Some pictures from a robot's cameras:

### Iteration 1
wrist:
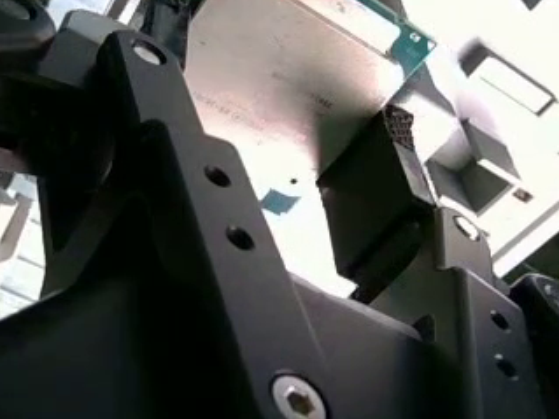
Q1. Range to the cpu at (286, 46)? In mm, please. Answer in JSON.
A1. {"value_mm": 150}

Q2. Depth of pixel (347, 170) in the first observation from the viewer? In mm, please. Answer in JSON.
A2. {"value_mm": 160}


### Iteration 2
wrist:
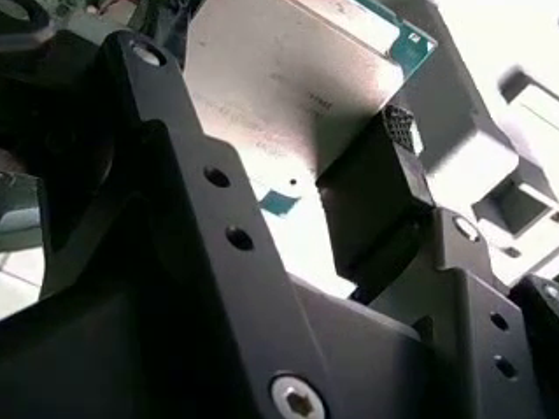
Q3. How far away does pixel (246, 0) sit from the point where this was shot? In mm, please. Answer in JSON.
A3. {"value_mm": 145}

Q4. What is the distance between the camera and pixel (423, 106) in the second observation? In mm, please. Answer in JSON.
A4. {"value_mm": 322}

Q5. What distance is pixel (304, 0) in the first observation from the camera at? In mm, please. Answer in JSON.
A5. {"value_mm": 147}

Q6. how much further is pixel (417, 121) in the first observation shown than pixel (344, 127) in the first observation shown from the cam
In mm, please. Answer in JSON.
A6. {"value_mm": 111}

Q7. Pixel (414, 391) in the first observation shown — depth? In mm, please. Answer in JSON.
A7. {"value_mm": 94}

